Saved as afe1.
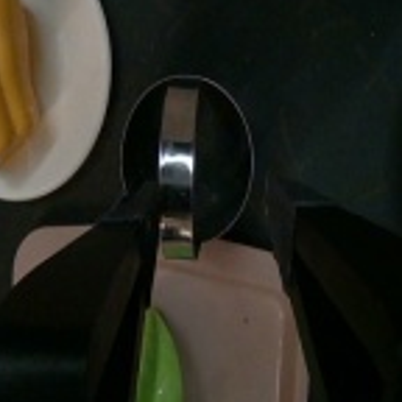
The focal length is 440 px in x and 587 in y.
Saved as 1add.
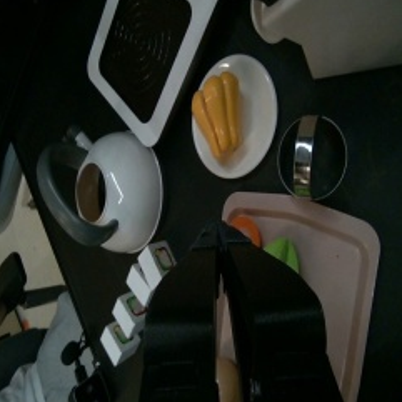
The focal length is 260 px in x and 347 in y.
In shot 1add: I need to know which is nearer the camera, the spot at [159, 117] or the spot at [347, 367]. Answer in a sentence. From the camera's viewpoint, the closer of the spot at [159, 117] and the spot at [347, 367] is the spot at [347, 367].
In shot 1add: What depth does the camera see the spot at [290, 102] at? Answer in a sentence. The spot at [290, 102] sits 28.0 cm from the camera.
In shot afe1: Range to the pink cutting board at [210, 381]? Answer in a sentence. The camera sees the pink cutting board at [210, 381] at a depth of 24.8 cm.
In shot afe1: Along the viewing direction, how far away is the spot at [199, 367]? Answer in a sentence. The estimated depth of the spot at [199, 367] from the camera is 24.8 cm.
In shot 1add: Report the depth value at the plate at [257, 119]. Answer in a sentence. From the look of it, the plate at [257, 119] is 29.5 cm from the camera.
